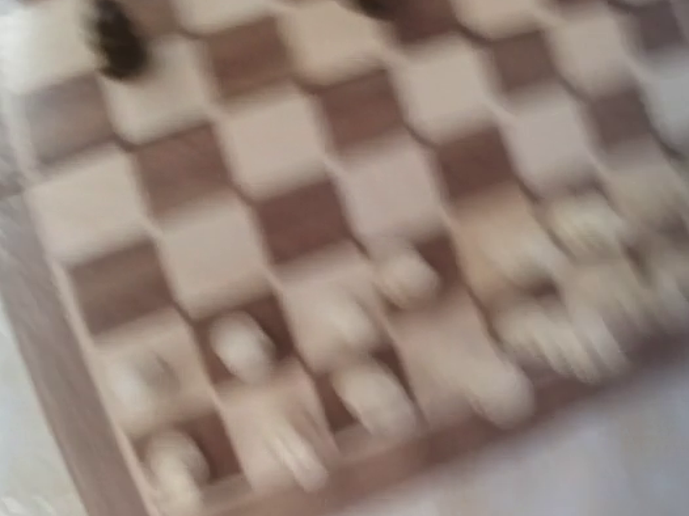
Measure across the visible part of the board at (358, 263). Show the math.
Real size: about 16.5 cm
Edge pixels: (358, 12), (358, 499)
Size in pixels = 499 - 12 = 487 px
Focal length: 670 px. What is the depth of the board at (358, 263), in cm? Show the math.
Depth = focal length * real size / size in pixels = 670 * 16.5 / 487 = 22.7 cm
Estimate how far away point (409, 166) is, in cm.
22.0
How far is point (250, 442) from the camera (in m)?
0.21
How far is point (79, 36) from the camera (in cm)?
20.6
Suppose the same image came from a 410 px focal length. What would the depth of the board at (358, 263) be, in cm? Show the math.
Depth = focal length * real size / size in pixels = 410 * 16.5 / 487 = 13.9 cm
